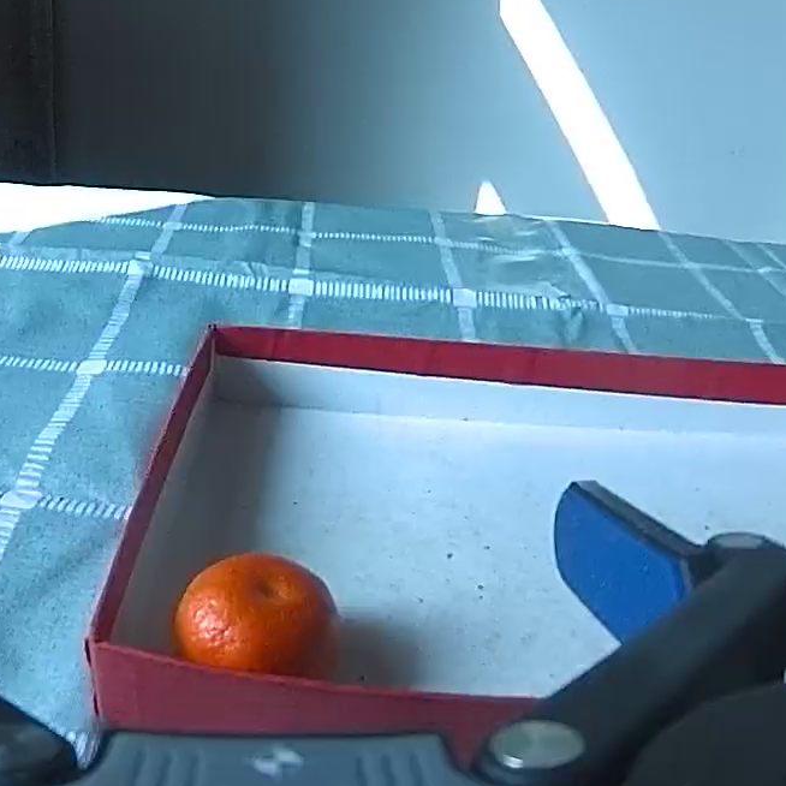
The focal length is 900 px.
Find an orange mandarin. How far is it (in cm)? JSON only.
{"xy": [257, 614], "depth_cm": 21.8}
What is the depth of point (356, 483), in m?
0.327
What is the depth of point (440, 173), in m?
1.194
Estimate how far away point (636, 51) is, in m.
1.045
